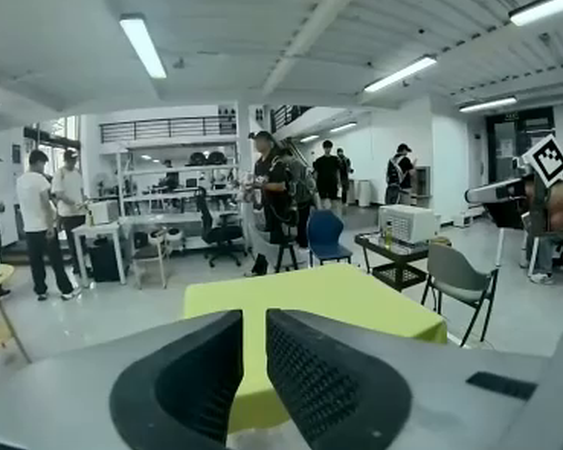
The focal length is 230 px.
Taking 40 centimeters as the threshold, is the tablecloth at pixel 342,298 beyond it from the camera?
Yes.

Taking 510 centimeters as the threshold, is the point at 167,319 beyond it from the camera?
No.

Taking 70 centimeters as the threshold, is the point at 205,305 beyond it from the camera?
Yes.

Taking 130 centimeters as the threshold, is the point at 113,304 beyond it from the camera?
Yes.

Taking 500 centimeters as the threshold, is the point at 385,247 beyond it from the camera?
No.

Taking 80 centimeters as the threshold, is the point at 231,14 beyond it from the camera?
Yes.

